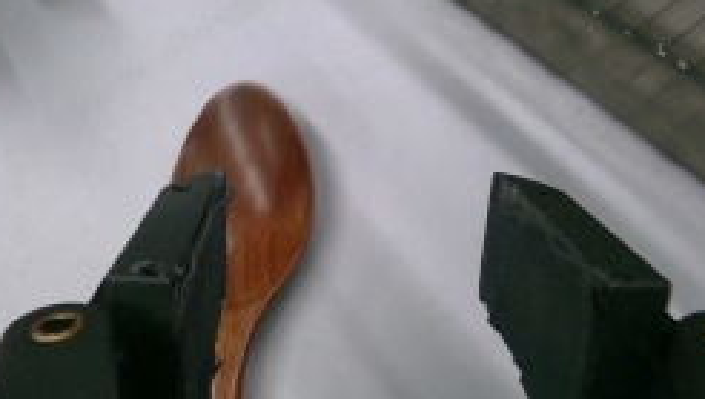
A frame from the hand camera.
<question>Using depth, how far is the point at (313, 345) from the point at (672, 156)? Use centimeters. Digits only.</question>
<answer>10.6</answer>
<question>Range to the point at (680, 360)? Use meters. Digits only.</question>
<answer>0.068</answer>
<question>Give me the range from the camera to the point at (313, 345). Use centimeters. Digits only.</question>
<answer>16.1</answer>
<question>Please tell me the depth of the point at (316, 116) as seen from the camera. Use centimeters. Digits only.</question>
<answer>19.5</answer>
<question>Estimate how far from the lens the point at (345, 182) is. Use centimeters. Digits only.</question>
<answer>18.2</answer>
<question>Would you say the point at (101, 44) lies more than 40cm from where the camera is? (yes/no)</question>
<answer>no</answer>
